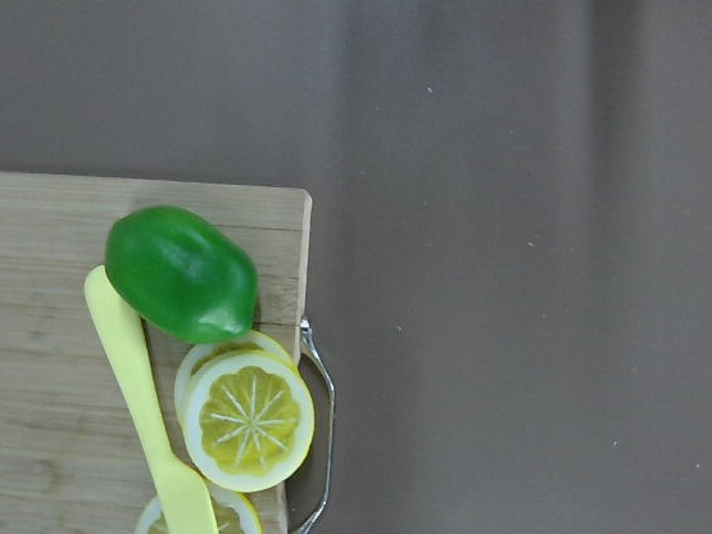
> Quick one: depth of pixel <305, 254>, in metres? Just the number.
0.29
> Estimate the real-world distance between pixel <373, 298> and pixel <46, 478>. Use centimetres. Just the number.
18
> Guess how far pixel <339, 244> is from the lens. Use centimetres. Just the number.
30
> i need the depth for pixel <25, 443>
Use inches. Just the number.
11
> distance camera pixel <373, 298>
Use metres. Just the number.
0.29
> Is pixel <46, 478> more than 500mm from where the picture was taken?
No.
